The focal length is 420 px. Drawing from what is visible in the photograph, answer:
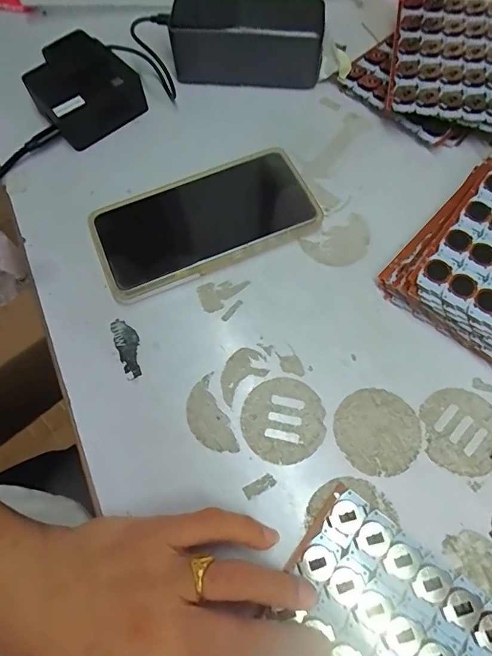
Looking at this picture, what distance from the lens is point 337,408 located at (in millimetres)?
276

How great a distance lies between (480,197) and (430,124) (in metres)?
0.10

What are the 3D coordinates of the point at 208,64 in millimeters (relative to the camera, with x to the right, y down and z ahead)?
(-32, -225, 361)

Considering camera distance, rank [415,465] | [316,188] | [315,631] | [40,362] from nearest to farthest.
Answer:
[315,631], [415,465], [316,188], [40,362]

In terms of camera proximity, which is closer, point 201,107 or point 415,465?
point 415,465

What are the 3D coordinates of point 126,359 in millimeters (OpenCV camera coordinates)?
(-82, 22, 291)

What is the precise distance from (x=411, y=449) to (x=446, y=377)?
5.6 cm

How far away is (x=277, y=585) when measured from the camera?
220 millimetres

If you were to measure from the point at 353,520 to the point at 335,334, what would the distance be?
118 millimetres

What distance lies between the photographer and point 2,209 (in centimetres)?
71.9

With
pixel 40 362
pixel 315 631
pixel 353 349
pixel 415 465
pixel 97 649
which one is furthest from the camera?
pixel 40 362

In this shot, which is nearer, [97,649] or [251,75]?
[97,649]

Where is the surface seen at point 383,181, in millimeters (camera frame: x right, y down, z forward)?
(114, -121, 349)

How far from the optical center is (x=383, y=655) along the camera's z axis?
0.721ft

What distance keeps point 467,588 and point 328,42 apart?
43.1 centimetres

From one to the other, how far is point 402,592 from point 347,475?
6.6 centimetres

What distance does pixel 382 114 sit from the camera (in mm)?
374

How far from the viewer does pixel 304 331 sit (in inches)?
11.73

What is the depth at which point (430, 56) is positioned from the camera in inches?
14.29

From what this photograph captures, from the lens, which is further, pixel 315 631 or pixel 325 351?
pixel 325 351

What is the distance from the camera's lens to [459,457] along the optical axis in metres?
0.26

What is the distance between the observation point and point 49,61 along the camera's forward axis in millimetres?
372

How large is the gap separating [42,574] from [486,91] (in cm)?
46.2
